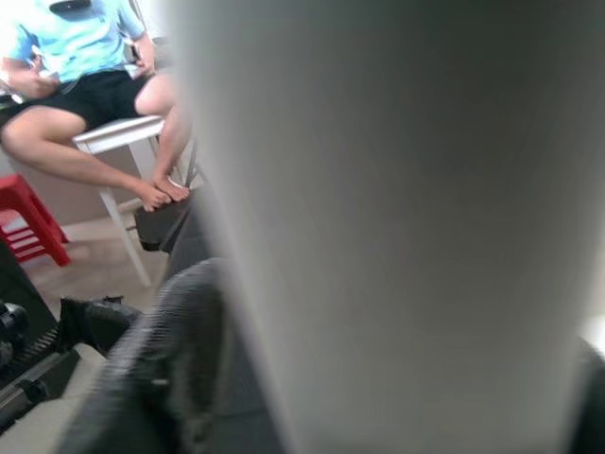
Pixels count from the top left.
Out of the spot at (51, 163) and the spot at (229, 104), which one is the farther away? The spot at (51, 163)
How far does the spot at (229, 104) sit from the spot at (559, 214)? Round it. Roughly 4 centimeters
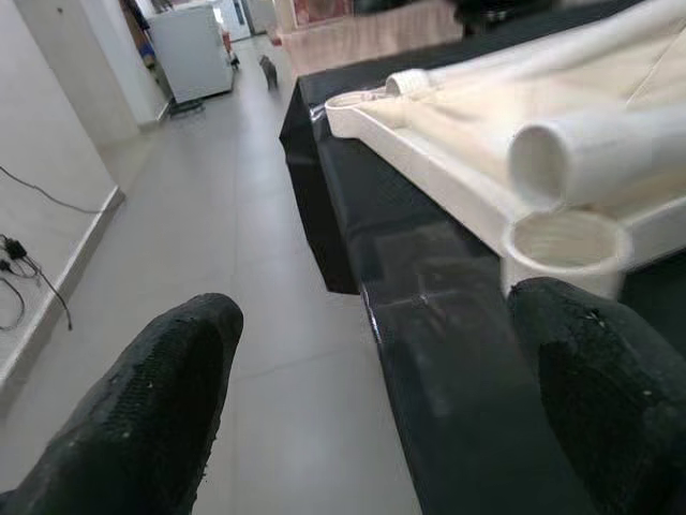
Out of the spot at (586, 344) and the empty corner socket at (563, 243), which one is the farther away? The empty corner socket at (563, 243)
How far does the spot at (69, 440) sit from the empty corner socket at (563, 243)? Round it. Roughly 20 centimeters
